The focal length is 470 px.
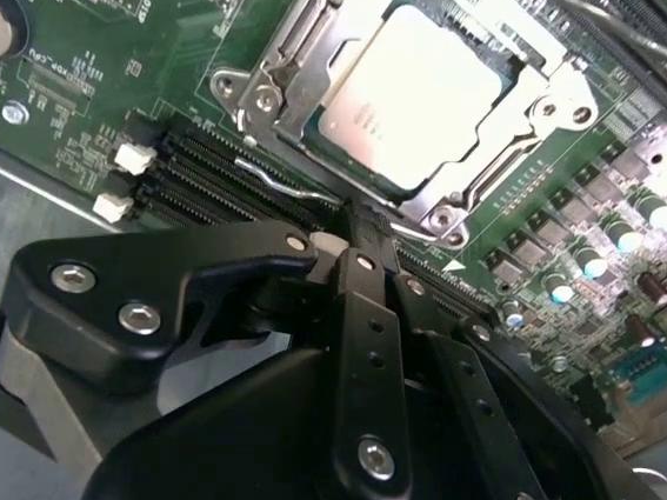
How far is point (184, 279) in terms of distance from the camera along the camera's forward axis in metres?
0.085

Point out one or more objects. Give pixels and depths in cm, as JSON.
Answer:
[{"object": "cpu", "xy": [406, 86], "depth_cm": 13.4}, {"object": "green motherboard", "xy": [84, 105], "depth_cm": 14.7}]

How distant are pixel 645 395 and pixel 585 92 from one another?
13.9 centimetres

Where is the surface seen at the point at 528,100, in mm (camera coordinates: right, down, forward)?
(57, -44, 137)

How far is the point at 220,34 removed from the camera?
135 mm

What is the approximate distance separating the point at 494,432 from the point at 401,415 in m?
0.018

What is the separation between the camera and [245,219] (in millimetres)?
167

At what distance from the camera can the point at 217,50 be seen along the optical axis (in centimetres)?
13.7

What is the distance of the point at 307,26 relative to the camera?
128 mm

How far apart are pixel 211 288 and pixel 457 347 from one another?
0.054m

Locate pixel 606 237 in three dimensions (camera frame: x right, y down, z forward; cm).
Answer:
(10.0, -0.5, 17.0)

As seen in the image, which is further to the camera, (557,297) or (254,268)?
(557,297)

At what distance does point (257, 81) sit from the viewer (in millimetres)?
138

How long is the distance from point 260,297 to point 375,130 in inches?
2.55

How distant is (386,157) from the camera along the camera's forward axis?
14.6 cm

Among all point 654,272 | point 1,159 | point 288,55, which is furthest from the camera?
point 654,272

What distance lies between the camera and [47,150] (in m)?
0.156
